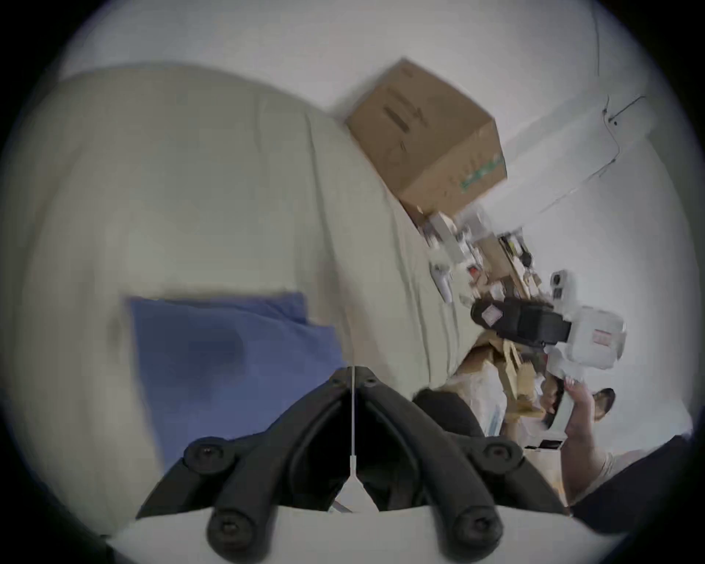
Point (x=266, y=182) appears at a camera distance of 12.4 inches.
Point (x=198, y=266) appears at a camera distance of 7.4 inches.
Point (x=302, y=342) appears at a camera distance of 9.2 inches.
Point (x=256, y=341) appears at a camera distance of 7.8 inches.
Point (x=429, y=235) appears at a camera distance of 31.5 inches.
